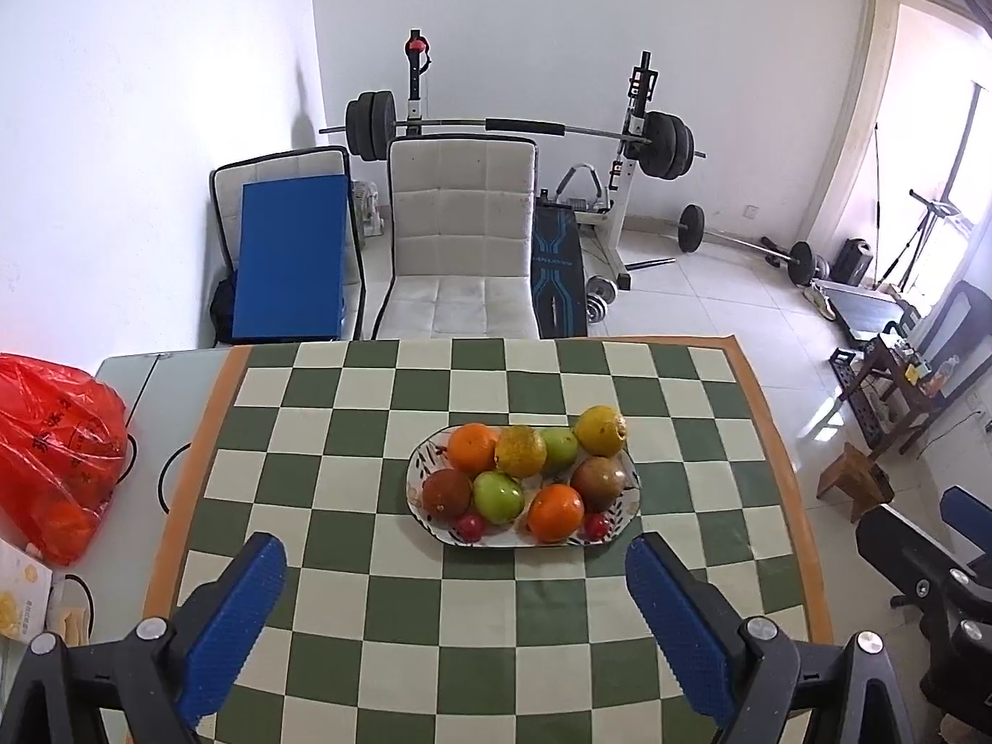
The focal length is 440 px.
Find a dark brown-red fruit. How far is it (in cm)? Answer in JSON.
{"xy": [447, 491], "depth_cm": 44.9}
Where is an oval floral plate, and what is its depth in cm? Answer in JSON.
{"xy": [427, 458], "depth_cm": 51.7}
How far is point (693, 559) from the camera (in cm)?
44.8
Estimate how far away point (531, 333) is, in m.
1.090
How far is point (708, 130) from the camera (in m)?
1.725
